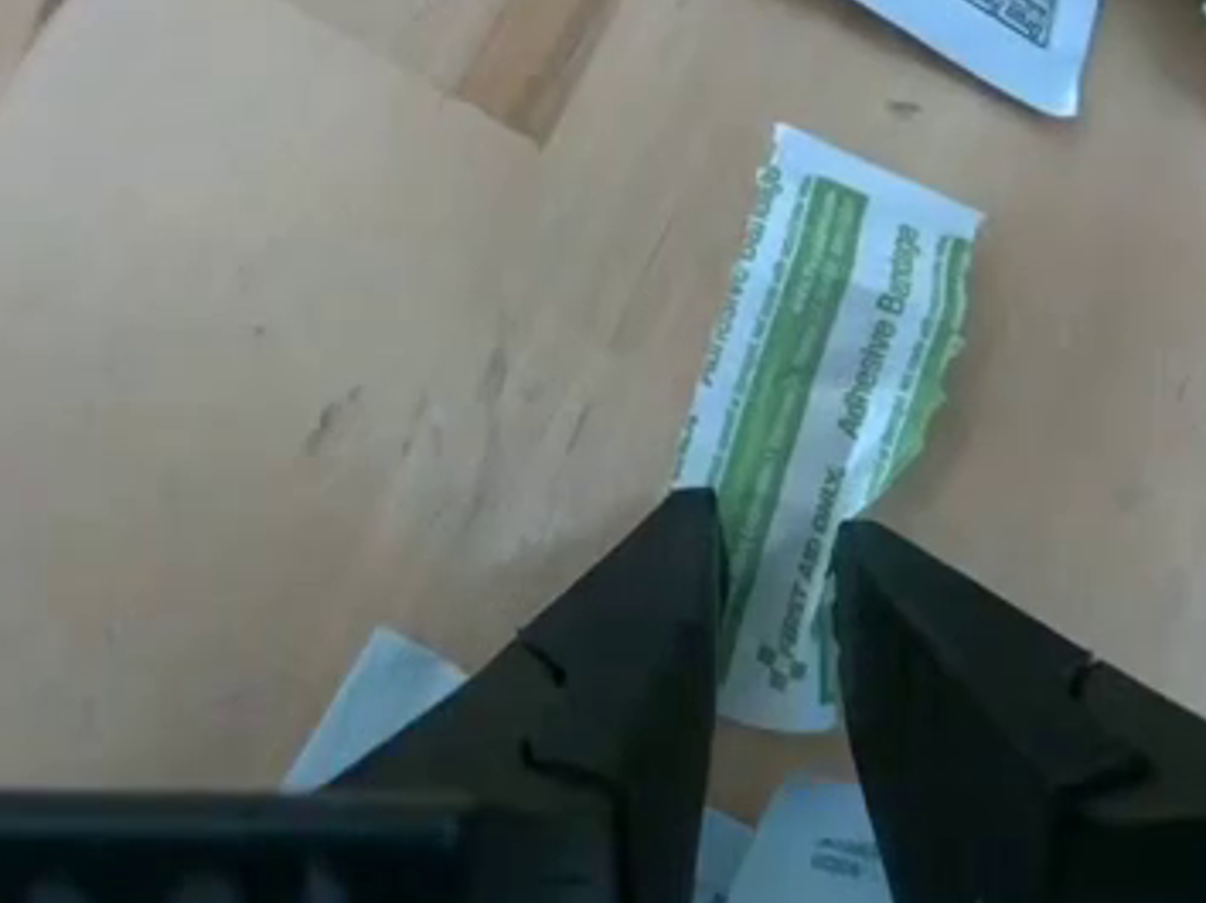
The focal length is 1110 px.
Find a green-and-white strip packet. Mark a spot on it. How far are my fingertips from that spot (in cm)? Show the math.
Where the fingertips would meet: pixel (759, 563), depth: about 11.0 cm
Green-and-white strip packet: pixel (849, 342), depth: about 11.2 cm
Ahead = object depth - fingertip depth = 11.2 - 11.0 = 0.2 cm
Right of the fingertips: about 0.9 cm
Down from the fingertips: about -2.2 cm
Distance = sqrt(ahead^2 + right^2 + down^2) = sqrt(0.2^2 + 0.9^2 + (-2.2)^2) = 2.4 cm
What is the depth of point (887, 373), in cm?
11.2
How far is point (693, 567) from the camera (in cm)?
9.4
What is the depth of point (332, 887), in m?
0.036
